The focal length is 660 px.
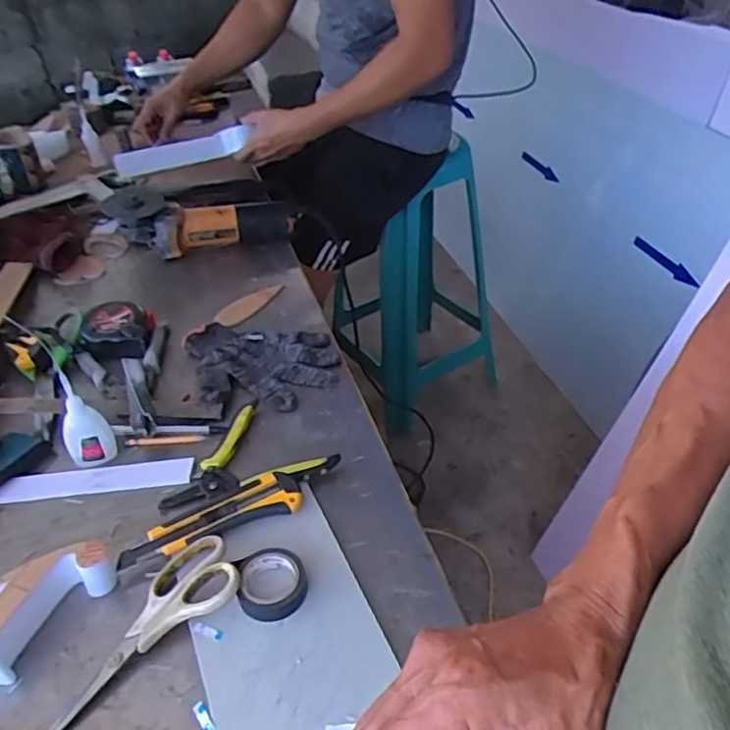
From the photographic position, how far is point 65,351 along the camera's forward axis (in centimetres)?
79.9

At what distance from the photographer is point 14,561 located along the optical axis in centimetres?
60.0

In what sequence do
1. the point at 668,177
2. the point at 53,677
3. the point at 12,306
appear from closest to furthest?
the point at 53,677 < the point at 12,306 < the point at 668,177

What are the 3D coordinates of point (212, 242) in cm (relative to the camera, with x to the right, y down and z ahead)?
(-23.2, -18.6, 100.1)

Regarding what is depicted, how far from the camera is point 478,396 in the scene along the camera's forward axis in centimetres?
181.2

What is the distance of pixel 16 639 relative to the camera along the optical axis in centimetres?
52.2

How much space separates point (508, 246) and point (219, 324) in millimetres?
1317

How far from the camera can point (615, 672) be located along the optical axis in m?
0.282

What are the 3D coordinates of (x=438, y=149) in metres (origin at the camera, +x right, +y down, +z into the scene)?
(0.154, -0.454, 1.384)

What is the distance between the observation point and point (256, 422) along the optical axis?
0.721 m

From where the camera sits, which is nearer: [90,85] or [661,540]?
[661,540]

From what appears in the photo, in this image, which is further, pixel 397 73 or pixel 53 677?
pixel 397 73

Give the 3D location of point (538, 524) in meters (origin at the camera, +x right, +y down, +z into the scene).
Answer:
(0.395, 0.363, 1.497)

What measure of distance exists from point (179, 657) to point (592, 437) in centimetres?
142.9

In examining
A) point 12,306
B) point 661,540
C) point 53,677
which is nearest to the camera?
point 661,540

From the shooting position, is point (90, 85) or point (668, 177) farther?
point (668, 177)

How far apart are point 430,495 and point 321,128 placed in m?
0.864

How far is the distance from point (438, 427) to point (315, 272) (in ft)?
1.904

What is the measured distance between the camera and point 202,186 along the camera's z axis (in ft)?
3.572

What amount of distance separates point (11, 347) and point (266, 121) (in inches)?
23.01

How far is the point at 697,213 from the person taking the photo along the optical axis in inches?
80.41

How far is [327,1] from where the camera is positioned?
1274mm

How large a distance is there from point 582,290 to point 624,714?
1982 mm
